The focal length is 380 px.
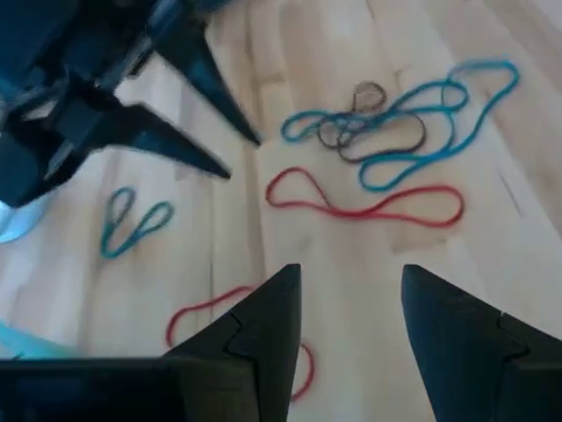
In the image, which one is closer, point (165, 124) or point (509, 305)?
point (509, 305)

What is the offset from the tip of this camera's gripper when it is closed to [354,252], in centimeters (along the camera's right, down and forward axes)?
(2.7, 0.7, 13.4)

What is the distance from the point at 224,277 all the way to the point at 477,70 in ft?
0.79

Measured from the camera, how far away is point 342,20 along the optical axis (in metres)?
0.37

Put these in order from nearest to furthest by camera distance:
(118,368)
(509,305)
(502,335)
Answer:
1. (118,368)
2. (502,335)
3. (509,305)

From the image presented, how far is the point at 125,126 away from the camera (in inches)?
8.05

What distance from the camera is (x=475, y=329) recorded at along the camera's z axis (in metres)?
0.06

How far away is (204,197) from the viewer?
1.104 feet

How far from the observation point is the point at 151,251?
1.097ft

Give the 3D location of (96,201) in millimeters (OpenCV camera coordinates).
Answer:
(-190, -10, 413)

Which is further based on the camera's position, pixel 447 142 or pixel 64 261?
pixel 64 261

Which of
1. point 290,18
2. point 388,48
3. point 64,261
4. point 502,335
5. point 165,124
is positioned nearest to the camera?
point 502,335

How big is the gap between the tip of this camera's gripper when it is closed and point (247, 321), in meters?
0.04

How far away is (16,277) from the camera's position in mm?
412

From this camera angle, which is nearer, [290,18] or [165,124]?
[165,124]

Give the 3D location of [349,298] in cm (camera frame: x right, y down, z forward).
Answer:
(4.2, 5.3, 22.9)

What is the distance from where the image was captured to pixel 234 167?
337 mm

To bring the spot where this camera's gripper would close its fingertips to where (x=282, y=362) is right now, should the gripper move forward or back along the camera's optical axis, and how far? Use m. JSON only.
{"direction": "back", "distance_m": 0.030}

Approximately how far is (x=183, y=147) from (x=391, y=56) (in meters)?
0.20

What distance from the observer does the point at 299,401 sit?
0.702 feet

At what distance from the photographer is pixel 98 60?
191 millimetres

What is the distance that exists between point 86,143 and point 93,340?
0.19 metres

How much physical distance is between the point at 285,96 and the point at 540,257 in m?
0.25

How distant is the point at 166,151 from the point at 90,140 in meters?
0.04

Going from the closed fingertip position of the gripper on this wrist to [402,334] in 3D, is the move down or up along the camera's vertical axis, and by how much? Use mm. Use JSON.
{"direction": "down", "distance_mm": 48}

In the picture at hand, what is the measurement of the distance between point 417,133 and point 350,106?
0.07 meters

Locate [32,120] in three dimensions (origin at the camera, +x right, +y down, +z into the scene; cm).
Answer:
(-12.7, -4.7, 20.7)
